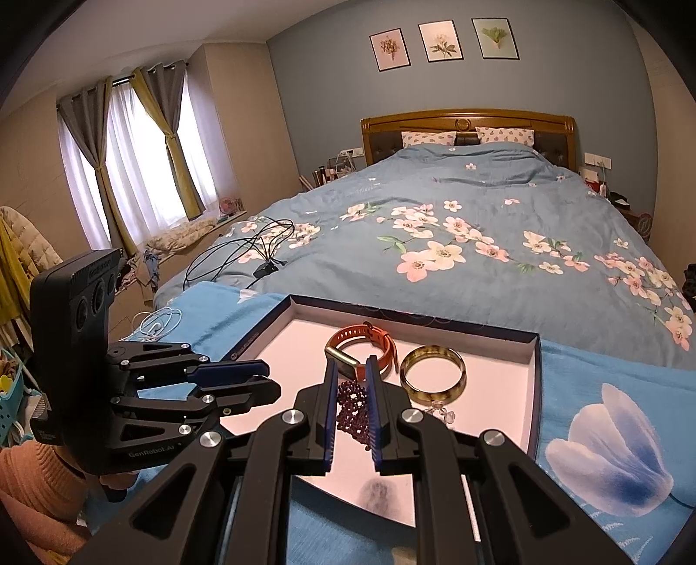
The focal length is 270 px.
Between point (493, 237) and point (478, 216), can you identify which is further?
point (478, 216)

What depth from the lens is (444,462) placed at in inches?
2.32

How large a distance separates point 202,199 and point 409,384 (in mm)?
2814

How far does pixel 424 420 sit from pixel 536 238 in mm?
762

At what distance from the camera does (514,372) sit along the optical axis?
0.696 feet

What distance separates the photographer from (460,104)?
5.037 ft

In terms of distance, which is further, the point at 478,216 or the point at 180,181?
the point at 180,181

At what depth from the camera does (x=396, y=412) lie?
8.3 cm

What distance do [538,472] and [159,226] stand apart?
274.0 centimetres

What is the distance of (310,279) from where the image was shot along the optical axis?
1.832ft

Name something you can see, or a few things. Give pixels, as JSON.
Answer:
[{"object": "purple beaded bracelet", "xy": [352, 408]}]

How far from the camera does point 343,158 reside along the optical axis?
7.745 ft

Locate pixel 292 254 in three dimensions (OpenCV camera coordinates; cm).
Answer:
(-17.3, -14.2, 79.3)

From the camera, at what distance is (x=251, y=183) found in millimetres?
2355

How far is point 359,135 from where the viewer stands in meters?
2.160

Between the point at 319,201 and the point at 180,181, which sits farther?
the point at 180,181

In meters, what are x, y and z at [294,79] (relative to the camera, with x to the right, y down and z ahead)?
(-0.580, -2.323, 2.030)

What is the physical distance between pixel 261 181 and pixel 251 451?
9.310 feet
